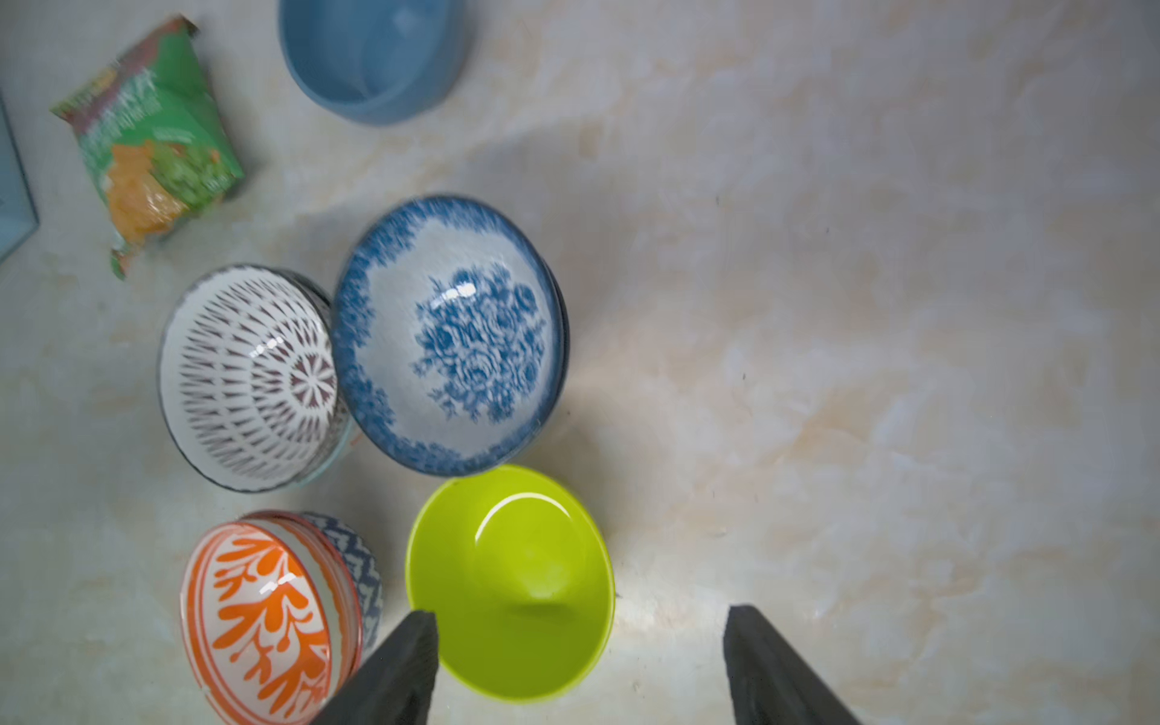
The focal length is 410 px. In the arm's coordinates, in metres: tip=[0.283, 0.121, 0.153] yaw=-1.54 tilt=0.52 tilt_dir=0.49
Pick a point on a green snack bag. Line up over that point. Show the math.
Green snack bag: pixel (163, 167)
Where the gripper would land: (638, 472)
Gap right in the picture ≈ -0.313 m
Gap up in the picture ≈ 0.181 m
Picture right, in the arm's axes = (cos(yaw), sin(yaw)) = (cos(-1.54), sin(-1.54)) = (0.031, -1.000)
Picture up, in the arm's axes = (-sin(yaw), cos(yaw)) = (1.000, 0.031)
Move = gap right · picture right + gap up · picture up = -0.313 · (0.031, -1.000) + 0.181 · (1.000, 0.031) = (0.171, 0.319) m
New position = tip + move = (0.283, 0.121) + (0.171, 0.319) = (0.454, 0.440) m
Length of the move = √(0.171² + 0.319²) = 0.362 m
Lined up before moving (within 0.02 m)? 0.362 ≥ 0.02, so no
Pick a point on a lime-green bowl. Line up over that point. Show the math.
Lime-green bowl: pixel (509, 567)
Where the gripper would land: (638, 472)
Gap right in the picture ≈ -0.075 m
Gap up in the picture ≈ -0.056 m
Picture right, in the arm's axes = (cos(yaw), sin(yaw)) = (cos(-1.54), sin(-1.54)) = (0.031, -1.000)
Picture up, in the arm's axes = (-sin(yaw), cos(yaw)) = (1.000, 0.031)
Move = gap right · picture right + gap up · picture up = -0.075 · (0.031, -1.000) + (-0.056) · (1.000, 0.031) = (-0.058, 0.073) m
New position = tip + move = (0.283, 0.121) + (-0.058, 0.073) = (0.225, 0.194) m
Length of the move = √((-0.058)² + 0.073²) = 0.093 m
Lined up before moving (within 0.02 m)? 0.093 ≥ 0.02, so no
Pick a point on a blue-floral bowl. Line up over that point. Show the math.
Blue-floral bowl: pixel (449, 333)
Where the gripper would land: (638, 472)
Gap right in the picture ≈ -0.101 m
Gap up in the picture ≈ 0.073 m
Picture right, in the arm's axes = (cos(yaw), sin(yaw)) = (cos(-1.54), sin(-1.54)) = (0.031, -1.000)
Picture up, in the arm's axes = (-sin(yaw), cos(yaw)) = (1.000, 0.031)
Move = gap right · picture right + gap up · picture up = -0.101 · (0.031, -1.000) + 0.073 · (1.000, 0.031) = (0.070, 0.103) m
New position = tip + move = (0.283, 0.121) + (0.070, 0.103) = (0.353, 0.224) m
Length of the move = √(0.070² + 0.103²) = 0.125 m
Lined up before moving (within 0.02 m)? 0.125 ≥ 0.02, so no
